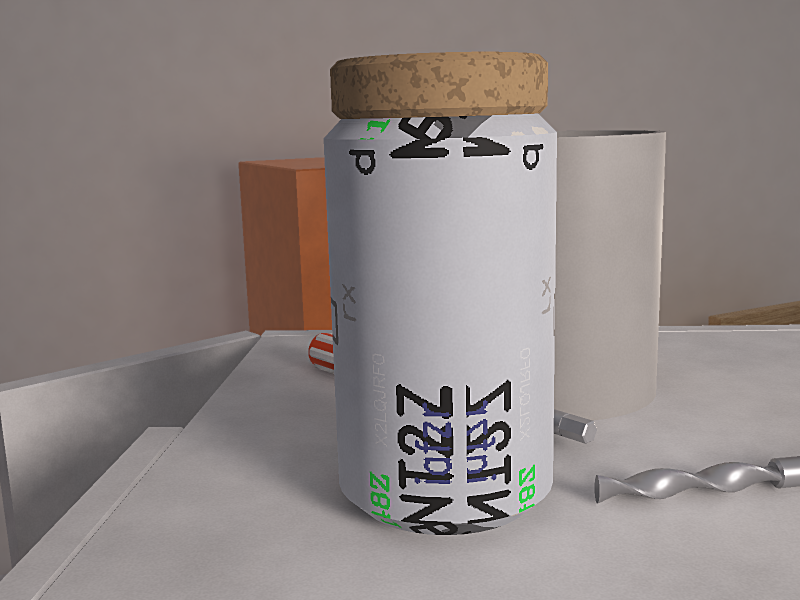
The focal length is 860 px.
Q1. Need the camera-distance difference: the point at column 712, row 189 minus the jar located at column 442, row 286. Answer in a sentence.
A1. The depth gap between the jar located at column 442, row 286 and the farther point at column 712, row 189 is 315.7 centimetres.

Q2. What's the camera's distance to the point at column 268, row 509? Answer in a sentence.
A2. The camera is separated from the point at column 268, row 509 by 25.1 centimetres.

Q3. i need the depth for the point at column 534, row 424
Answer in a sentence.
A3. The point at column 534, row 424 lies at roughly 23.1 centimetres from the camera.

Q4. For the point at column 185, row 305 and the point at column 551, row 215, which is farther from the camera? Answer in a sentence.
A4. For the point at column 185, row 305 versus the point at column 551, row 215, the deeper object is the point at column 185, row 305.

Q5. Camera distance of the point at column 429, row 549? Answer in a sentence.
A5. The point at column 429, row 549 has a depth from the camera of 22.6 centimetres.

